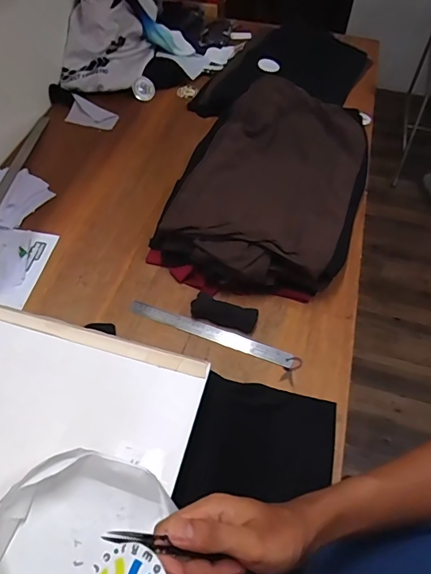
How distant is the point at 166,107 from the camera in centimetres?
121.1

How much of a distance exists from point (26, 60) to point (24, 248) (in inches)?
22.78

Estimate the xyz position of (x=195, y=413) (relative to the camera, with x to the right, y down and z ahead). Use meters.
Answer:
(-0.026, 0.165, 0.566)

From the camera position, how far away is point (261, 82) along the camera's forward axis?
1.019 meters

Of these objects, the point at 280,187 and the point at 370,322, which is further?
the point at 370,322

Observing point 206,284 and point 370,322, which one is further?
point 370,322

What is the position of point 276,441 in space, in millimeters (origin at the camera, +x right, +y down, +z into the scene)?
(96, 244, 682)

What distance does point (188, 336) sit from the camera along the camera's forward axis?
32.20 inches

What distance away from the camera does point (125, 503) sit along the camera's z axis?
1.627ft

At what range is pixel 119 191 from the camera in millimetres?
981

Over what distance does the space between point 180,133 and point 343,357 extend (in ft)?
2.395

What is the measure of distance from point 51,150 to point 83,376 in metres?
0.737

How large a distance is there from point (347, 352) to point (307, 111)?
57.9 centimetres

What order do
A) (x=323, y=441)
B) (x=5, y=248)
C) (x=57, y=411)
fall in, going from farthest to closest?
(x=5, y=248), (x=323, y=441), (x=57, y=411)

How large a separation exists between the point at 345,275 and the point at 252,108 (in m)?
0.460

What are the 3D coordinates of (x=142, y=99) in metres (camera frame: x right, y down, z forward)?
(-0.209, -0.540, 1.245)

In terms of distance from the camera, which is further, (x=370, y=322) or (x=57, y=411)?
(x=370, y=322)

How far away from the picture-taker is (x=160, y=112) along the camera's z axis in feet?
3.908

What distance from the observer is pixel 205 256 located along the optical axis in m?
0.823

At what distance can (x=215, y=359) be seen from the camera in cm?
79.6

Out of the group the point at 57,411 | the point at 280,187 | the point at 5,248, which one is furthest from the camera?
the point at 280,187

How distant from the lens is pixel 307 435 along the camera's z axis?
0.679m

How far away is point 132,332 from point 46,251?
11.05 inches
